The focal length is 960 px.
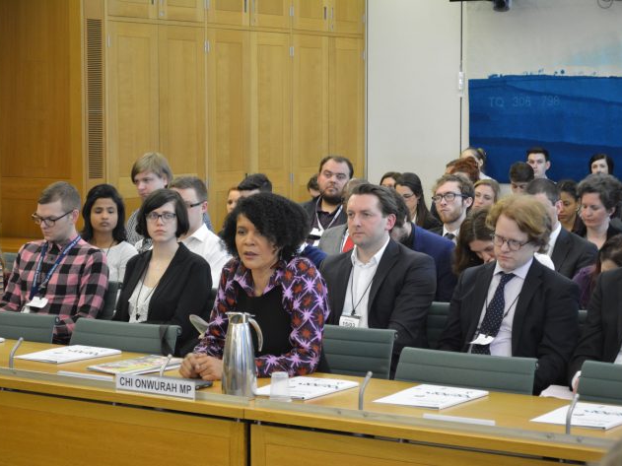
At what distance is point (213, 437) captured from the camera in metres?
3.01

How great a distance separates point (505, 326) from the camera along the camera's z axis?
4.11 metres

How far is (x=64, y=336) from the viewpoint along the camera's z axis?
15.9 feet

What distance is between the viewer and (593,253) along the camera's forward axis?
17.7 ft

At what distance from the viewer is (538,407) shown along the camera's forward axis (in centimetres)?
299

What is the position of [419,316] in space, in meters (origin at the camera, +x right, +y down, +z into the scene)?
(0.50, 0.39, 4.46)

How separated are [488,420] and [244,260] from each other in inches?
45.6

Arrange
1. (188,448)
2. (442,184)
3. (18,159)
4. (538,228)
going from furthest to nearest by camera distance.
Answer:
(18,159) → (442,184) → (538,228) → (188,448)

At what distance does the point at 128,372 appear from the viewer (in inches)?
134

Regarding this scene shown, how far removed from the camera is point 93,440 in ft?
10.6

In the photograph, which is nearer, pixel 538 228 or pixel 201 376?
pixel 201 376

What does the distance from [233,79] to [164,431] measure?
782 cm

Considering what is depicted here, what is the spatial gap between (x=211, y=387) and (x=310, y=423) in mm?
481

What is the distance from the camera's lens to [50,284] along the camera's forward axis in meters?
5.03

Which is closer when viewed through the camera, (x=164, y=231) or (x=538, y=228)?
(x=538, y=228)

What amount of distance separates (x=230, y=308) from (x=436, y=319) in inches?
50.1

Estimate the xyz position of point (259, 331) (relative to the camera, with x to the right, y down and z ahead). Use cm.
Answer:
(-16, 31, 300)

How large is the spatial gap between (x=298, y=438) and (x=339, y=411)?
0.52 feet

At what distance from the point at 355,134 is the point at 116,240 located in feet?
20.7

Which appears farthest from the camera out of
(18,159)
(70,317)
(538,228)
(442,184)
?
(18,159)

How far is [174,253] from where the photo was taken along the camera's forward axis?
498cm

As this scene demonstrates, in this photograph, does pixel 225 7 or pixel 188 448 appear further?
pixel 225 7

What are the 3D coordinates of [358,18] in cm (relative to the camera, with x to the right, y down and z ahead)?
(59, -266, 1184)
